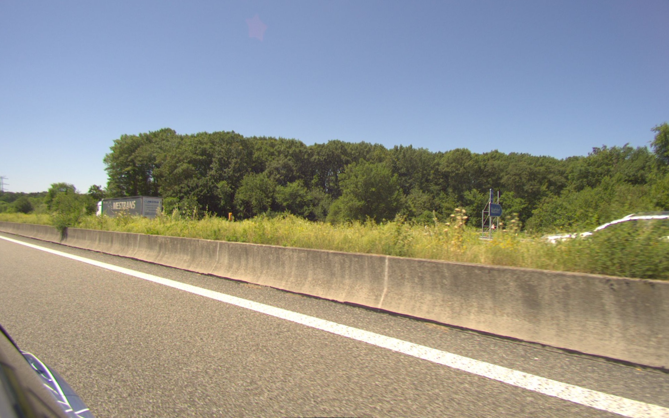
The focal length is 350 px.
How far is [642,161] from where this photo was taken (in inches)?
2045

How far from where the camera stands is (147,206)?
41.9 meters

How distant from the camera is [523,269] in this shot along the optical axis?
4.04 metres

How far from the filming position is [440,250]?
505 cm

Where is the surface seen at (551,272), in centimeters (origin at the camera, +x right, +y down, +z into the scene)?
(244, 69, 381)

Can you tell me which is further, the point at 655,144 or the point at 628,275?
the point at 655,144

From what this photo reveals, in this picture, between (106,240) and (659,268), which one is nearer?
(659,268)

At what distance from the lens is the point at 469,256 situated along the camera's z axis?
5022mm

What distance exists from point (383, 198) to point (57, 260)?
43.9 metres

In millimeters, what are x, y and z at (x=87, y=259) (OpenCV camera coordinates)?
(-7753, 1602, 11152)

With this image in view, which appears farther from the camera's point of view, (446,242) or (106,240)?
(106,240)

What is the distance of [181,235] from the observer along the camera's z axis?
9.81m

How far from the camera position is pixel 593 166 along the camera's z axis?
60265mm

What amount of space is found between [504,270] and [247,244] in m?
4.91

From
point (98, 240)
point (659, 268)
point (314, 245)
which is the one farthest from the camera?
point (98, 240)

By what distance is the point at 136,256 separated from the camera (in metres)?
10.5

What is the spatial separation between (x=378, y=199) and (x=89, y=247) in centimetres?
4086

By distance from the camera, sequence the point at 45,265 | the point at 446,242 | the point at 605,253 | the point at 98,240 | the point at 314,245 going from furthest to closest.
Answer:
the point at 98,240, the point at 45,265, the point at 314,245, the point at 446,242, the point at 605,253

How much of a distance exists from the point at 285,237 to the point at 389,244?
2633mm

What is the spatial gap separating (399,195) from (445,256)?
62664mm

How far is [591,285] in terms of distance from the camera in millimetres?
3558

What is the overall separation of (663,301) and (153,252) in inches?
418

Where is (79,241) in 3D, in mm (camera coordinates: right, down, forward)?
(-10433, 1381, 14503)
